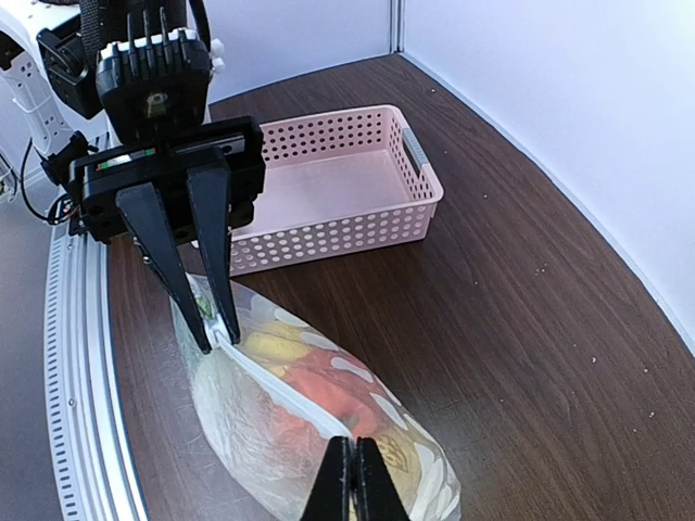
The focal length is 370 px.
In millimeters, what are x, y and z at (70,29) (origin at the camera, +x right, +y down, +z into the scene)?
(-205, -166, 175)

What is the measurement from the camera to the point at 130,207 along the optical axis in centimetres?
13.7

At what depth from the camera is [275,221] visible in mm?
504

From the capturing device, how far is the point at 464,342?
15.60 inches

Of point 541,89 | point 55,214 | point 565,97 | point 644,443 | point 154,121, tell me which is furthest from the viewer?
point 55,214

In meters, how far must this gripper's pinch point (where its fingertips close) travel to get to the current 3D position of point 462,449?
0.296

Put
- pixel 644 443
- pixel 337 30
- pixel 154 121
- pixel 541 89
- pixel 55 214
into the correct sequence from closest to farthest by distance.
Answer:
pixel 154 121
pixel 644 443
pixel 541 89
pixel 55 214
pixel 337 30

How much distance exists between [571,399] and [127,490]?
511 mm

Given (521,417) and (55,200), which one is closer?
(521,417)

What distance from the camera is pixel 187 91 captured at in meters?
0.102

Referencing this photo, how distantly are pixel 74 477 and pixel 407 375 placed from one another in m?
0.426

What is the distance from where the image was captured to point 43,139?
1.310ft

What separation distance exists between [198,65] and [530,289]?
44.4 centimetres

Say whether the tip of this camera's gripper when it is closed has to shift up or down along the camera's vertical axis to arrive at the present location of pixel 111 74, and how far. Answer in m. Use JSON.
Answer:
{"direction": "up", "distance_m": 0.108}

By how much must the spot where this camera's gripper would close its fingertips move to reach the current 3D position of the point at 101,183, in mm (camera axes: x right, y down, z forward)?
(-113, -88, 43)

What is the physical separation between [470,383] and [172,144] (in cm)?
35.6

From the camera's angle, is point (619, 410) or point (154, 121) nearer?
point (154, 121)

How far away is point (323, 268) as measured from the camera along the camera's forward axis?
46.0 centimetres

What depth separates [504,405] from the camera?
35.2 centimetres

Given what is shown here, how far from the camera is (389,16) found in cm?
77.8

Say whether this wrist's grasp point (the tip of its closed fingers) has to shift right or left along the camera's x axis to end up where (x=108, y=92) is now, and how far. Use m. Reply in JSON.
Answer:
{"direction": "left", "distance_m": 0.074}

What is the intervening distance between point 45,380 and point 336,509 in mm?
538

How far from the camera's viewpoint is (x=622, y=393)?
34.1cm

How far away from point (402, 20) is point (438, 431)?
34.52 inches

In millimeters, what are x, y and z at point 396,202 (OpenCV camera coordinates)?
(63, -79, 517)

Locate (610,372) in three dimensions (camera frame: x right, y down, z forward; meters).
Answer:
(0.314, 0.139, 0.358)
